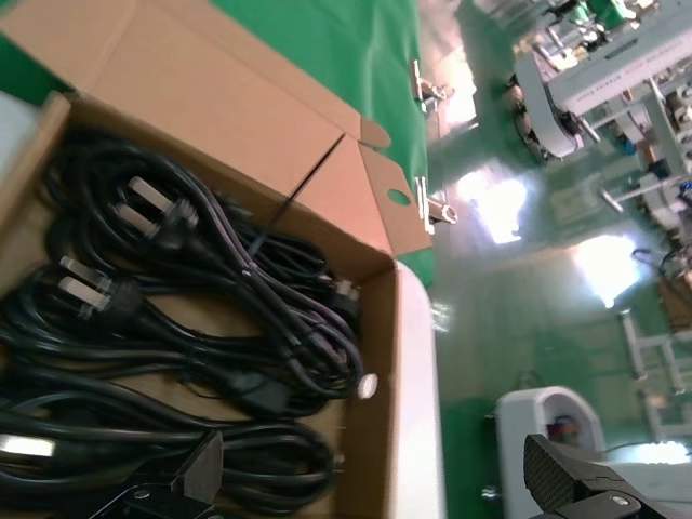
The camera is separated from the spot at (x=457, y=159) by 243.9 cm.
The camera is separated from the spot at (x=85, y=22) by 25.5 cm.
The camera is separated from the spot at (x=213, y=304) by 29.1 cm.
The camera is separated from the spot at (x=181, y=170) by 25.1 cm.
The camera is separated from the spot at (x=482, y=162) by 264.1 cm.
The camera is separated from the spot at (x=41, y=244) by 23.5 cm.
